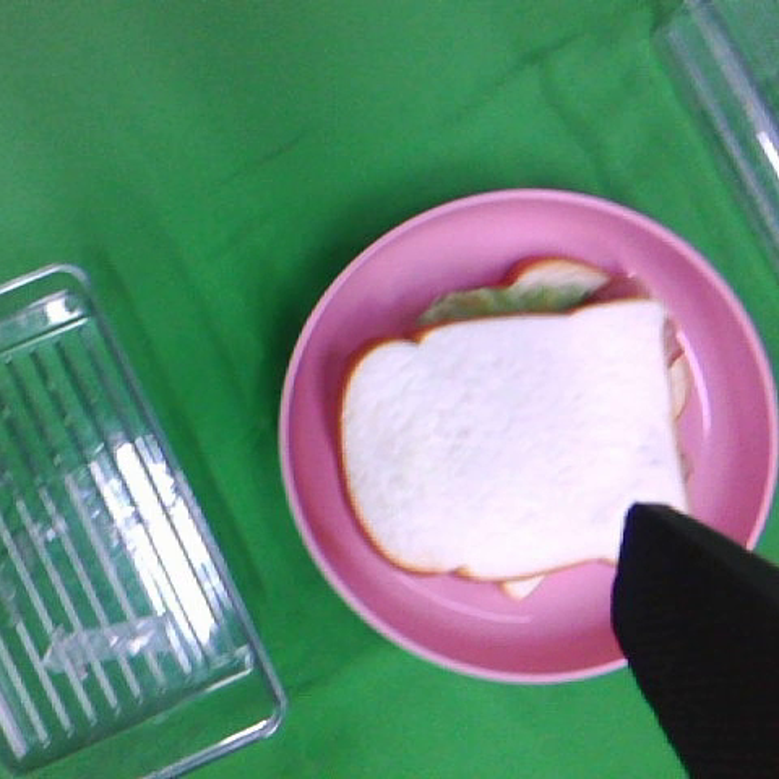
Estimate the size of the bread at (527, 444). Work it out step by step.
Physical size ≈ 13.2 cm
Opposite edges: (343, 468), (673, 426)
Apparent size = √((673 − 343)² + (468 − 426)²) = 333 px
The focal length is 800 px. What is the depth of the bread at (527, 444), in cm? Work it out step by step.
Distance from the camera = focal length × physical size ÷ apparent size = 800 × 13.2 ÷ 333 = 31.7 cm
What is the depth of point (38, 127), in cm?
35.0
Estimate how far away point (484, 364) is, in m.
0.32
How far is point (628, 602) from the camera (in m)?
0.12
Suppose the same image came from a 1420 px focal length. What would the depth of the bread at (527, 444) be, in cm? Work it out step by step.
Distance from the camera = focal length × physical size ÷ apparent size = 1420 × 13.2 ÷ 333 = 56.3 cm
